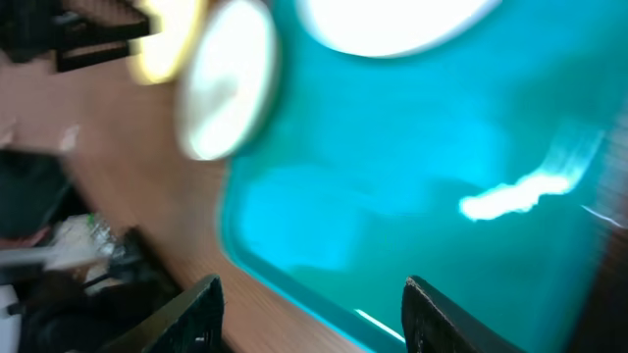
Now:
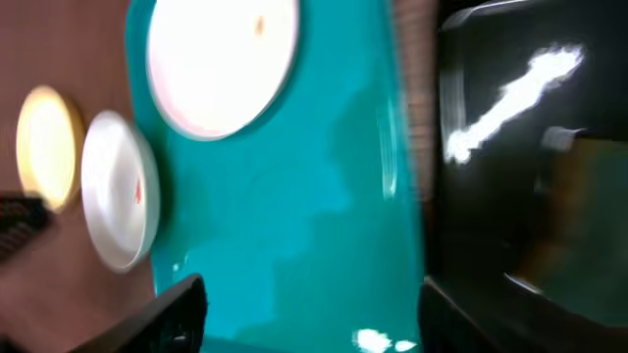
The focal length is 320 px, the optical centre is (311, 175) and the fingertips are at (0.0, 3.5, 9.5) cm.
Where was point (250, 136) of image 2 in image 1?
[400, 66]
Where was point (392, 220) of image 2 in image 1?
[548, 226]
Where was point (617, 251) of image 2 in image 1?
out of view
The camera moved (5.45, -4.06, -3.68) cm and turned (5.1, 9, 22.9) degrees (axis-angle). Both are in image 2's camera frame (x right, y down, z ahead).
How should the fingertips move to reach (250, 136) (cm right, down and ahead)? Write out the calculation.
Same point in image 1: (400, 66)
Lens distortion: small
With the camera's turn undone = (400, 66) rotated by (-5.1, -9, -22.9) degrees = (306, 83)
Disparity in x = 306 − 250 = 56 px
Pixels from centre = 306 − 311 = -5 px
Depth = (focal length × move right − pixels from centre × move ahead) ÷ disparity = (320 × 5.45 − (-5) × (-3.68)) ÷ 56 = (1744 − 18.4) ÷ 56 = 1725.6 ÷ 56 = 30.8 cm
Right of the camera = (x − centre x) × depth ÷ focal length = (250 − 311) × 30.8 ÷ 320 = -5.9 cm
Down from the camera = (y − centre y) × depth ÷ focal length = (136 − 175) × 30.8 ÷ 320 = -3.8 cm
Offset = (right, down, depth) − fingertips = (-5.9, -3.8, 30.8) − (0.0, 3.5, 9.5) = (-5.9, -7.3, 21.3) cm
If I closed now, would that point be between the fingertips? no
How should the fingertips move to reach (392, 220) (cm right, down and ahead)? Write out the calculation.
Same point in image 1: (548, 226)
Lens distortion: small
With the camera's turn undone = (548, 226) rotated by (-5.1, -9, -22.9) degrees = (486, 170)
Disparity in x = 486 − 392 = 94 px
Pixels from centre = 486 − 311 = 175 px
Depth = (focal length × move right − pixels from centre × move ahead) ÷ disparity = (320 × 5.45 − 175 × (-3.68)) ÷ 94 = (1744 − (-644)) ÷ 94 = 2388 ÷ 94 = 25.4 cm
Right of the camera = (x − centre x) × depth ÷ focal length = (392 − 311) × 25.4 ÷ 320 = 6.4 cm
Down from the camera = (y − centre y) × depth ÷ focal length = (220 − 175) × 25.4 ÷ 320 = 3.6 cm
Offset = (right, down, depth) − fingertips = (6.4, 3.6, 25.4) − (0.0, 3.5, 9.5) = (6.4, 0.1, 15.9) cm
If I closed now, would that point be between the fingertips? no
